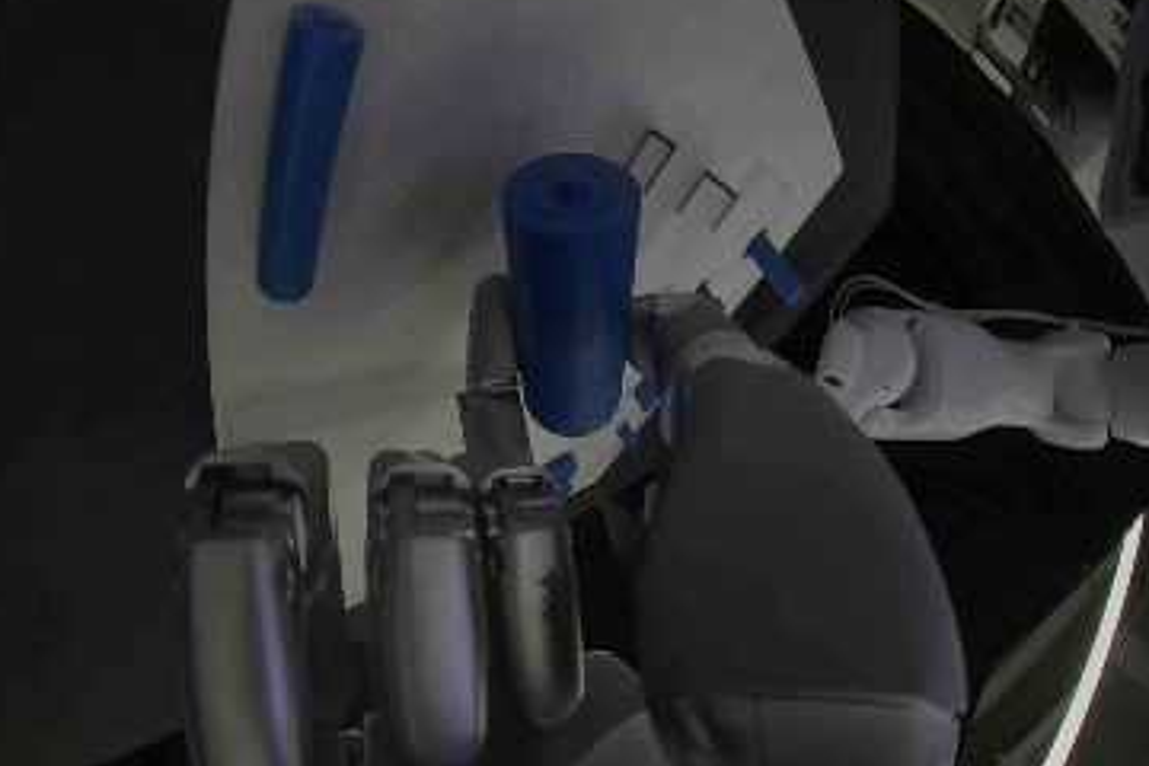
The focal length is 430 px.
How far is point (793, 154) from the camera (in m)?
0.229
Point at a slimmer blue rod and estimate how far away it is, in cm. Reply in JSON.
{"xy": [304, 148], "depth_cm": 6.5}
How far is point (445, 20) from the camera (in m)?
0.078
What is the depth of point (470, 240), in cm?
13.2
